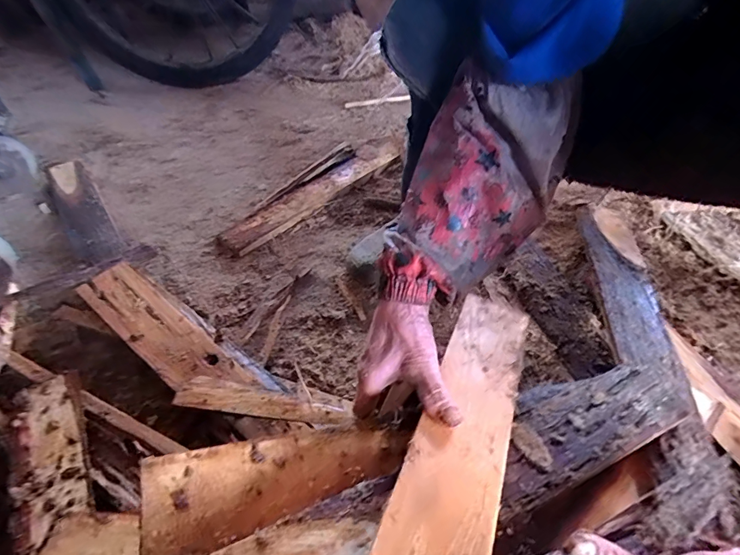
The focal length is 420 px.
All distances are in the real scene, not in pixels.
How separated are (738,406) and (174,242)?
886 millimetres

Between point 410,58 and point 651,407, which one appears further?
point 651,407

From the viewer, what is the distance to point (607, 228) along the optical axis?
688mm

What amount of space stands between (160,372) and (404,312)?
33.6cm

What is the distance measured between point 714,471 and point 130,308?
2.225 ft

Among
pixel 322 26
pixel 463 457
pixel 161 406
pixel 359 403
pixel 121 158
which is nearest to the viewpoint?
pixel 463 457

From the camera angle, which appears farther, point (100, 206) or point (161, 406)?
point (100, 206)

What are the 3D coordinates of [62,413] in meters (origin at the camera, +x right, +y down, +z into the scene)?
(-0.335, 0.148, 0.452)

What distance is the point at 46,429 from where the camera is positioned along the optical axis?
44.3cm

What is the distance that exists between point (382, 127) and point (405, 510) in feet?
3.250

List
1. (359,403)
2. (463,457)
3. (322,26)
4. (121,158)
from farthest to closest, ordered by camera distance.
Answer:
(322,26), (121,158), (359,403), (463,457)

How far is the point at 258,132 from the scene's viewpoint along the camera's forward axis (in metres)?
1.144

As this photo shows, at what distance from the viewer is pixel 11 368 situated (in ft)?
1.700

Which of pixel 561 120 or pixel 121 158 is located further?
pixel 121 158

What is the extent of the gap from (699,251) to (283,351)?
67.2 cm

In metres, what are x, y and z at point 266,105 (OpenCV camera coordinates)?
(-0.316, -0.526, 1.270)

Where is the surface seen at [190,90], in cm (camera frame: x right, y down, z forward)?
(-60.4, -62.9, 139.5)

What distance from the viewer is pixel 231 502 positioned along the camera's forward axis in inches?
12.37

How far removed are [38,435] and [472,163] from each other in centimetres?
51.7

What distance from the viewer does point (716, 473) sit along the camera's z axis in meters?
0.358

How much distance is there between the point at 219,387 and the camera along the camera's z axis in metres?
0.476

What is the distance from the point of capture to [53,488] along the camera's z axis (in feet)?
1.306

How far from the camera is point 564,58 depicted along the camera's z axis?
1.035 feet
